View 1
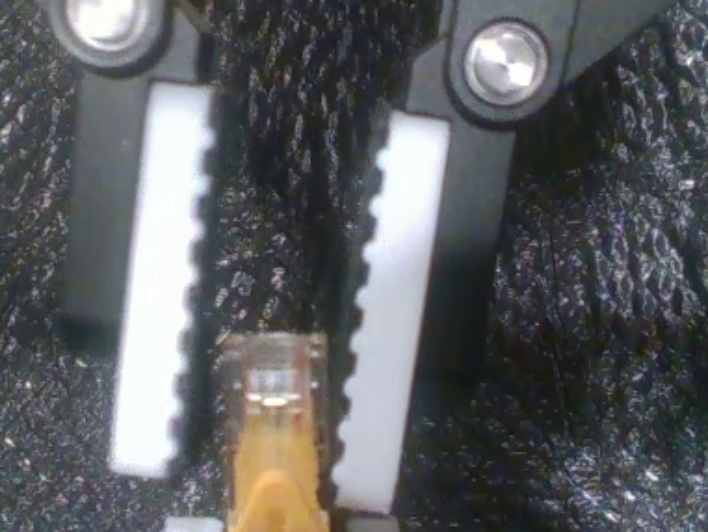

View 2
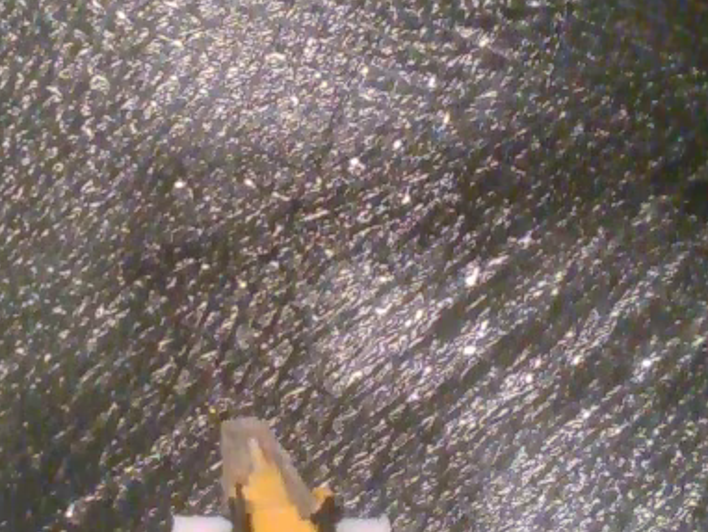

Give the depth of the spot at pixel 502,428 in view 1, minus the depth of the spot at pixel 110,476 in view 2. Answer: 2.1 in
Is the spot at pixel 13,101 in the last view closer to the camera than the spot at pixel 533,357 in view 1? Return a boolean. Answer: true
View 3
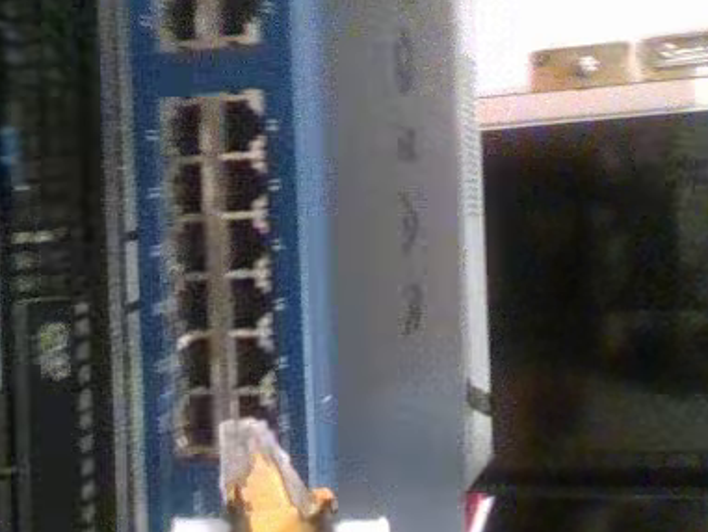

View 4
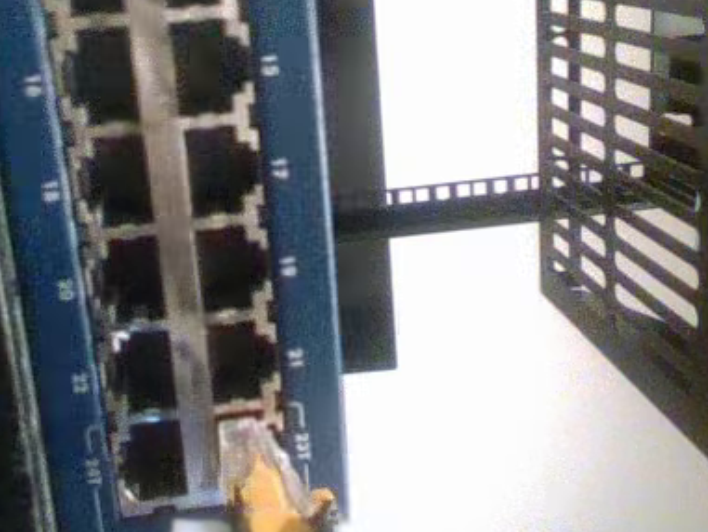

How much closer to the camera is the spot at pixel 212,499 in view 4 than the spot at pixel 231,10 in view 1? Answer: 9.6 in
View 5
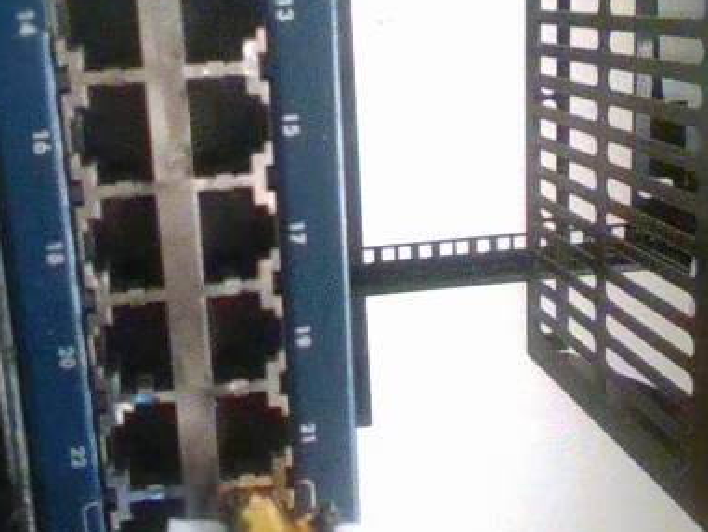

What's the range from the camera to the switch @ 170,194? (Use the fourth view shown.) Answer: approximately 6.0 in
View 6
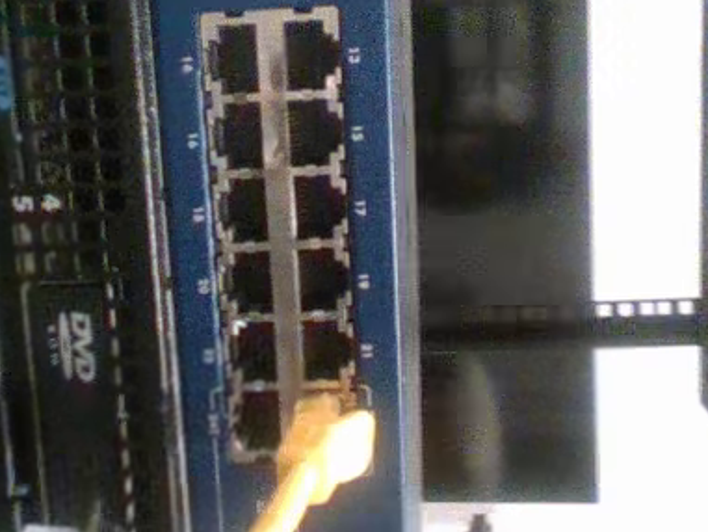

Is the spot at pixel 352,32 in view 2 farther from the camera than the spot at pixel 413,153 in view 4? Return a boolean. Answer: false
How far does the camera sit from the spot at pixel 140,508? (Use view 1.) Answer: approximately 14.6 in
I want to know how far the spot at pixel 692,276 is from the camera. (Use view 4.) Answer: approximately 16.4 in
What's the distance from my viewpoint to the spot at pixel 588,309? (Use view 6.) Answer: approximately 36.5 in
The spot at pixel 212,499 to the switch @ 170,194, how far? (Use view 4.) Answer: approximately 1.8 in
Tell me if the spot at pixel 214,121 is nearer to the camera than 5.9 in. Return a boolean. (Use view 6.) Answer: false
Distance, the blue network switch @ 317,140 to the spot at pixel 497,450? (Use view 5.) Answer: approximately 114.1 in
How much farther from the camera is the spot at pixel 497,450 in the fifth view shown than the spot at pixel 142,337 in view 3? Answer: 106.3 in
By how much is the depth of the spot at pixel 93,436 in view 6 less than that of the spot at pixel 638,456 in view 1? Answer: 5.8 in
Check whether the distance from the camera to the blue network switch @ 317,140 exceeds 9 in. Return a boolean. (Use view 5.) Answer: false
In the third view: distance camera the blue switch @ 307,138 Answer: approximately 10.6 in
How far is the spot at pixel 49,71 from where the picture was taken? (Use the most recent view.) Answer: approximately 7.9 in
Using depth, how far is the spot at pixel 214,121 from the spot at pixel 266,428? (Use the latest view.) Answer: approximately 2.4 in
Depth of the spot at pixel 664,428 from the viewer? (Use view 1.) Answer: approximately 14.2 in
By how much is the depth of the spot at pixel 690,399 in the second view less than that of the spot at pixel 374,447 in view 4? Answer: 104.8 in
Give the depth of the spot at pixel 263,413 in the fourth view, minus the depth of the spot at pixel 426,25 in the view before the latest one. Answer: -108.8 in
